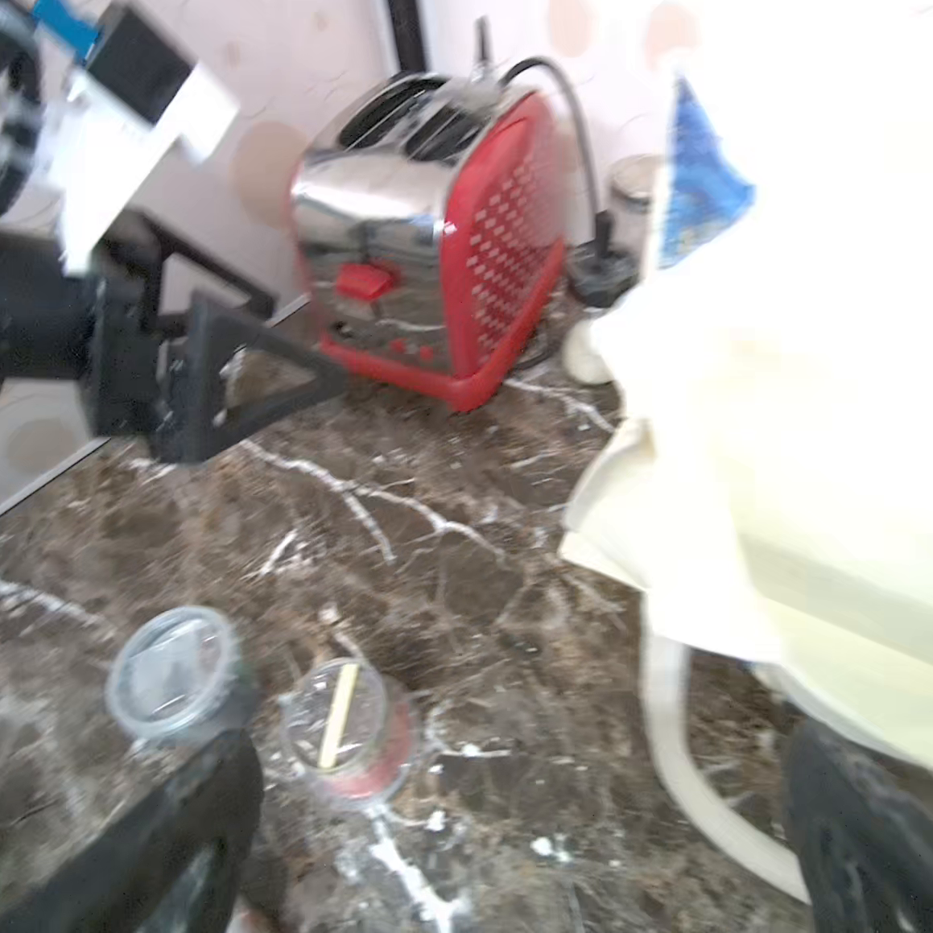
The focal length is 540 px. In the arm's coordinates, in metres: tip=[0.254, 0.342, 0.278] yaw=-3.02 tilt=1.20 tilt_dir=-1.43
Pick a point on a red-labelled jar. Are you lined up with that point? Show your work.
Red-labelled jar: at (349, 736)
Going straight down, the gripper lands at: (544, 901)
Gap right in the image ≈ -0.102 m
Gap up in the image ≈ 0.060 m
Image right, in the arm's axes = (cos(yaw), sin(yaw)) = (cos(-3.02), sin(-3.02)) = (-0.993, -0.121)
Image up, in the arm's axes = (-sin(yaw), cos(yaw)) = (0.121, -0.993)
Move = gap right · image right + gap up · image up = -0.102 · (-0.993, -0.121) + 0.060 · (0.121, -0.993) = (0.109, -0.047) m
Goal = tip + move = (0.254, 0.342) + (0.109, -0.047) = (0.363, 0.295) m
Distance to move = √(0.109² + (-0.047)²) = 0.119 m
Lined up (within 0.02 m)? 0.119 ≥ 0.02, so no
